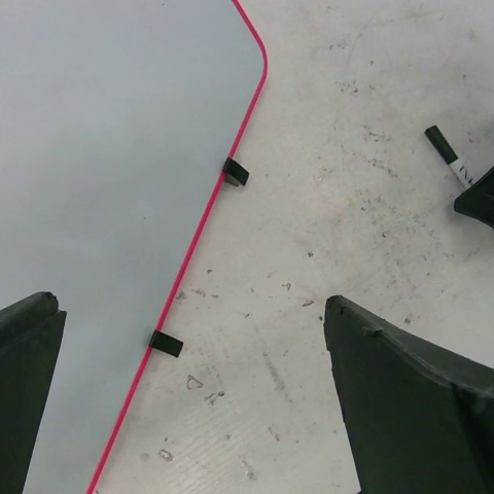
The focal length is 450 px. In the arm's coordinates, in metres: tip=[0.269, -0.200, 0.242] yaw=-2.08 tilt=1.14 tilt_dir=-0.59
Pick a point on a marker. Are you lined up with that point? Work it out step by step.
Marker: pixel (433, 134)
Where the gripper would land if lowered vertically: (156, 337)
Error right in the picture ≈ 0.268 m
Error up in the picture ≈ 0.205 m
Picture right, in the arm's axes = (cos(yaw), sin(yaw)) = (cos(-2.08), sin(-2.08)) = (-0.487, -0.873)
Picture up, in the arm's axes = (-sin(yaw), cos(yaw)) = (0.873, -0.487)
Move = error right × picture right + error up × picture up = 0.268 × (-0.487, -0.873) + 0.205 × (0.873, -0.487) = (0.048, -0.334) m
New position = tip + move = (0.269, -0.200) + (0.048, -0.334) = (0.317, -0.534) m
Length of the move = √(0.048² + (-0.334)²) = 0.337 m
Lined up (within 0.02 m)? 0.337 ≥ 0.02, so no
